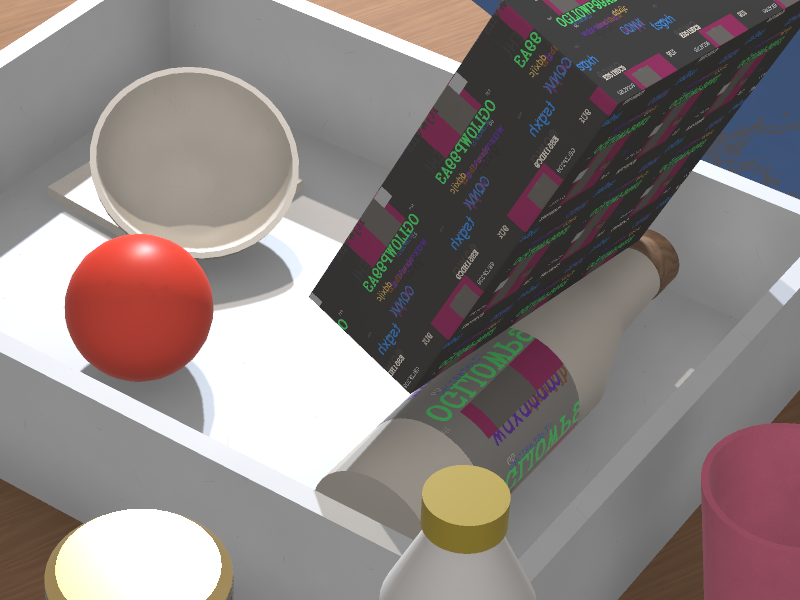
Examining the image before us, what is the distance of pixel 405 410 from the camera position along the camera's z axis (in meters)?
1.030

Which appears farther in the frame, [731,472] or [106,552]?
[731,472]

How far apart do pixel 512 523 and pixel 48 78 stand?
0.346 meters

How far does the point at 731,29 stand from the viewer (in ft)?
3.187

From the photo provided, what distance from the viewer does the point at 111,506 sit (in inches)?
40.72

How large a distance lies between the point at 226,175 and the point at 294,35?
8.8 cm

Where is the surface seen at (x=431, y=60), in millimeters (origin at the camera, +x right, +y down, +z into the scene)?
(15, -117, 1208)

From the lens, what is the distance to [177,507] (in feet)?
3.304

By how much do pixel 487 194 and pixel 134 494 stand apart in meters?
0.205

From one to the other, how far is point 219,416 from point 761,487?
0.821ft

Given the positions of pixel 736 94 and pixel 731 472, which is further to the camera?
pixel 736 94

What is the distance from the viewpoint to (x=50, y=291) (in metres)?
1.170

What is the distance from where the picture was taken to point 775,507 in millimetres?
1013

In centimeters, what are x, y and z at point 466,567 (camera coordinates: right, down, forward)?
(2.2, 9.0, 83.3)

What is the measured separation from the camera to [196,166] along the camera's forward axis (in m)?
1.210

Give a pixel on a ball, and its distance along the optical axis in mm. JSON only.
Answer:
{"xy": [139, 307], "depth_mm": 1078}

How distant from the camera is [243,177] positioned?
3.979 ft

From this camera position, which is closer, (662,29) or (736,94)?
(662,29)
